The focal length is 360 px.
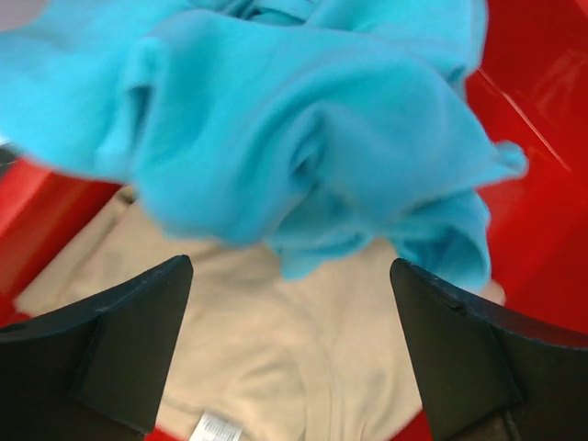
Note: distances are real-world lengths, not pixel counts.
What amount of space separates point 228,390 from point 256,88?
7.27 inches

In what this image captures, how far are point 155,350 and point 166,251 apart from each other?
3.79 inches

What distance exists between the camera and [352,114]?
0.401 feet

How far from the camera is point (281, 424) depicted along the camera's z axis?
0.230 meters

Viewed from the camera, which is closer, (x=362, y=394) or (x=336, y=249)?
(x=336, y=249)

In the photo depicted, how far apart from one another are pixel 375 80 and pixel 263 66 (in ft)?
0.125

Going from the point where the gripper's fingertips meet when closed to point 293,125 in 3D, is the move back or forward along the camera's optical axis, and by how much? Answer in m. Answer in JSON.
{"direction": "back", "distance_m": 0.029}

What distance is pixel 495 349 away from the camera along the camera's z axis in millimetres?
76

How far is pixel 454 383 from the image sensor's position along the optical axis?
3.77 inches

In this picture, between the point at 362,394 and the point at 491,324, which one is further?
the point at 362,394

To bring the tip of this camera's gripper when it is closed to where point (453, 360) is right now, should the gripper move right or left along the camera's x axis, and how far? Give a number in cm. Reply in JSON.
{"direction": "right", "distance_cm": 4.5}

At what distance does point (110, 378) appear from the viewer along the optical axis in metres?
0.088

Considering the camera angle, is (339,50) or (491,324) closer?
(491,324)

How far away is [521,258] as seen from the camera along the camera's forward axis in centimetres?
23.9

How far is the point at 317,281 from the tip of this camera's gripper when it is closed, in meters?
0.069

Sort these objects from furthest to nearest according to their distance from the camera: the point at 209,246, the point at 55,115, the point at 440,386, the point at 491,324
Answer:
1. the point at 209,246
2. the point at 55,115
3. the point at 440,386
4. the point at 491,324

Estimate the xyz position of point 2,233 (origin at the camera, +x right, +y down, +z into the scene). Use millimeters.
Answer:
(-124, 4, 150)

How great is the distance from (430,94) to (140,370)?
5.09 inches

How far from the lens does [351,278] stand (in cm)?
21.6

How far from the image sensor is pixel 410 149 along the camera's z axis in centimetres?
12.8

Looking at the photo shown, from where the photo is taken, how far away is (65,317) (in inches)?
3.31

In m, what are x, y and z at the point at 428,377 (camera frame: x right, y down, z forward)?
(0.043, 0.049, 0.115)

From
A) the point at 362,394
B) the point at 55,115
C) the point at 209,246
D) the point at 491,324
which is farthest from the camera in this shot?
the point at 362,394

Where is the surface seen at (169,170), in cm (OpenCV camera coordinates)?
(-4.4, -1.9, 12.4)

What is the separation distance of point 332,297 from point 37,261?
6.63 inches

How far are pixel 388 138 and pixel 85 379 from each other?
0.112m

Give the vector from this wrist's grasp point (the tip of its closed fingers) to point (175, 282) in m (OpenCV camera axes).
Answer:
(-0.043, 0.003, -0.016)
